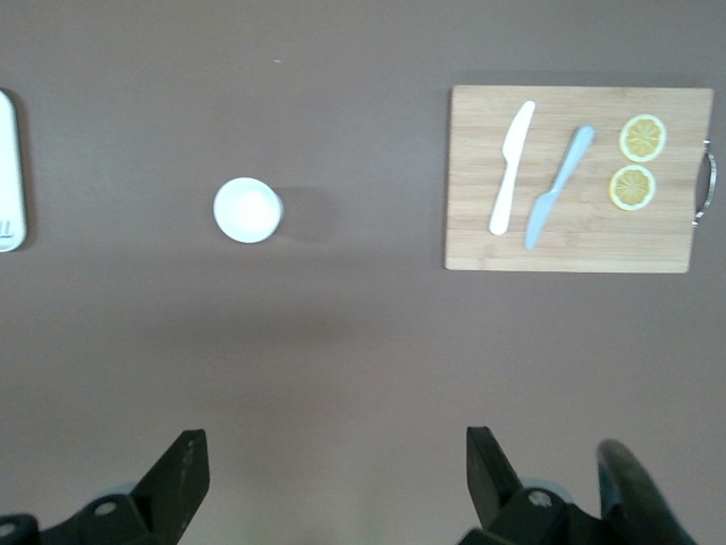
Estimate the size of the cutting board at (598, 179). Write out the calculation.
Actual size: about 32.6 cm
Opposite edges: (448, 177), (695, 181)
Apparent size = sqrt((695 - 448)^2 + (181 - 177)^2) = 247 px
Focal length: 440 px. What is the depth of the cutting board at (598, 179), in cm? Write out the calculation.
Depth = focal length * actual size / apparent size = 440 * 32.6 / 247 = 58.1 cm
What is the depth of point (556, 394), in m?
0.63
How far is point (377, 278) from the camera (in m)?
0.61
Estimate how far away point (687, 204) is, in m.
0.58
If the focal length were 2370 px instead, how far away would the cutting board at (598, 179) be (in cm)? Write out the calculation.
Depth = focal length * actual size / apparent size = 2370 * 32.6 / 247 = 312.8 cm
